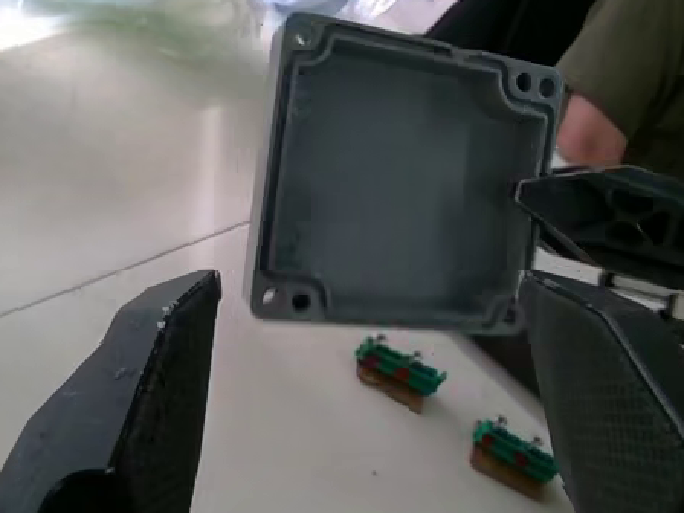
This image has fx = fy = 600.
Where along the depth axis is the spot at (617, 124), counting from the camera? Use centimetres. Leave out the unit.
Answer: 76.7
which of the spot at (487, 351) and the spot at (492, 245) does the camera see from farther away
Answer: spot at (487, 351)
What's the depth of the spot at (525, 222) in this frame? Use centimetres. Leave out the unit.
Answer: 15.8
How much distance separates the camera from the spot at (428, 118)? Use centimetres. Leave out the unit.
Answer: 14.8
